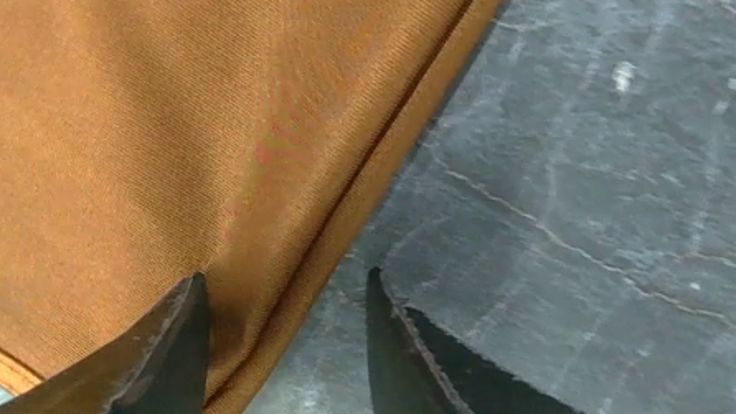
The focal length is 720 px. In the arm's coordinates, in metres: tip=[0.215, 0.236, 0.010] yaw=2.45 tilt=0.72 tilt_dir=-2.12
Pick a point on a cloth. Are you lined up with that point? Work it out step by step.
Cloth: pixel (43, 51)
Where the gripper would land if it went straight down: (288, 288)
Error right in the image ≈ -0.053 m
Error up in the image ≈ 0.050 m
Image right, in the arm's axes = (cos(yaw), sin(yaw)) = (cos(2.45), sin(2.45)) = (-0.770, 0.638)
Image up, in the arm's axes = (-sin(yaw), cos(yaw)) = (-0.638, -0.770)
Move = error right × image right + error up × image up = -0.053 × (-0.770, 0.638) + 0.050 × (-0.638, -0.770) = (0.009, -0.072) m
Goal = tip + move = (0.215, 0.236) + (0.009, -0.072) = (0.224, 0.164) m
Length of the move = √(0.009² + (-0.072)²) = 0.073 m
Lined up (within 0.02 m)? 0.073 ≥ 0.02, so no
